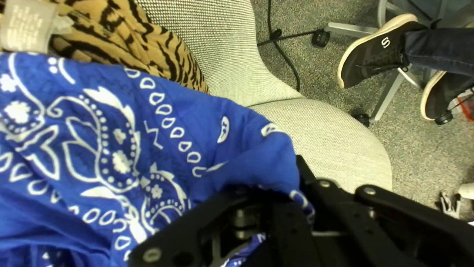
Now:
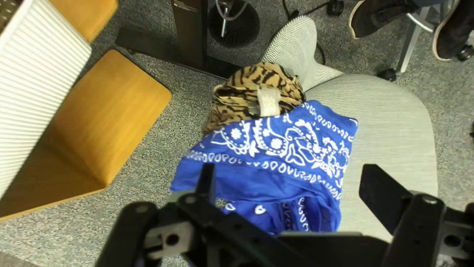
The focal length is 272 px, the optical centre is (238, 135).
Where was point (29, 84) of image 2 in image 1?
out of view
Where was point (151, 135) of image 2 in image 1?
hidden
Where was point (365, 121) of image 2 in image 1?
[313, 157]
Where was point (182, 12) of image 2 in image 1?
out of view
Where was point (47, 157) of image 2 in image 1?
out of view
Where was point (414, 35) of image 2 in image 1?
[394, 85]
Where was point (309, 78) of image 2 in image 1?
[257, 88]
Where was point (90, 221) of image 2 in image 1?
out of view
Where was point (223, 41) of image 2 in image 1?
hidden
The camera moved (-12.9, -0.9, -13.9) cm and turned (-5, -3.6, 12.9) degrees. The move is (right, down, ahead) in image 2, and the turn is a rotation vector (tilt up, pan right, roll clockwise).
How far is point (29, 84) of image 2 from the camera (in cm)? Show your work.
Match in image 1: out of view, so can't triangulate
Depth by eye ~ 31.7 cm
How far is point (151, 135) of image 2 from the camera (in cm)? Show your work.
Match in image 1: hidden, so can't triangulate
Depth by eye ~ 109.5 cm
